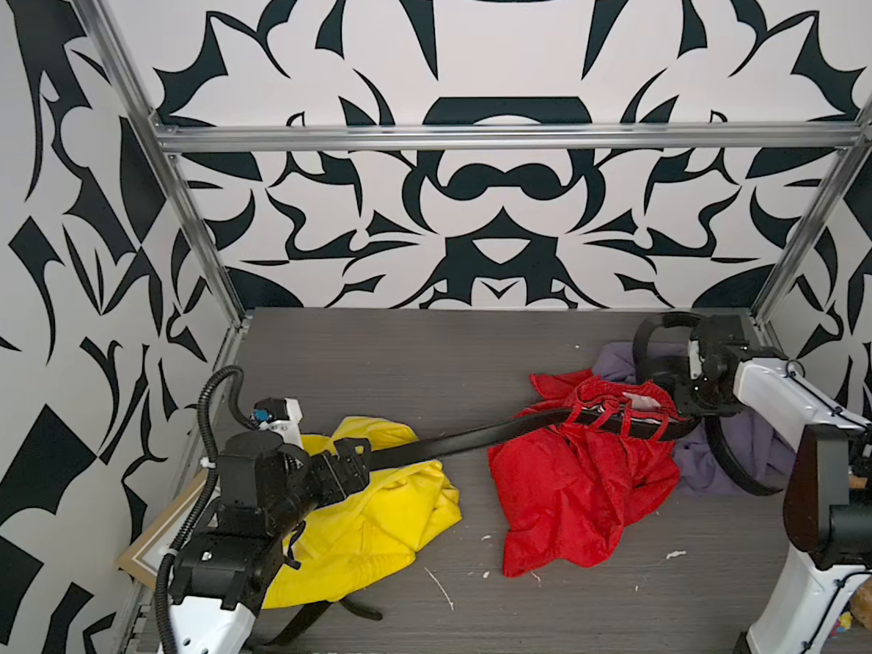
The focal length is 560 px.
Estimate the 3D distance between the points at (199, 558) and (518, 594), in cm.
49.4
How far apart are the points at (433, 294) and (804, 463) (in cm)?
84.6
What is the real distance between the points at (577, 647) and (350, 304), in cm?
83.1
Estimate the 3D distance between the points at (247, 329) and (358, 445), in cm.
65.0
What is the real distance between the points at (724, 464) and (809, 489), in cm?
44.0
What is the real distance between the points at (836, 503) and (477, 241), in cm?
79.1
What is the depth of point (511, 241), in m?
1.111
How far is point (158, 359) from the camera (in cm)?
98.8
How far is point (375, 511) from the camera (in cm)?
83.3
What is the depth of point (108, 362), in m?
0.852
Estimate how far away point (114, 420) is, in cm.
86.7
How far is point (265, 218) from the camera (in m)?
1.080
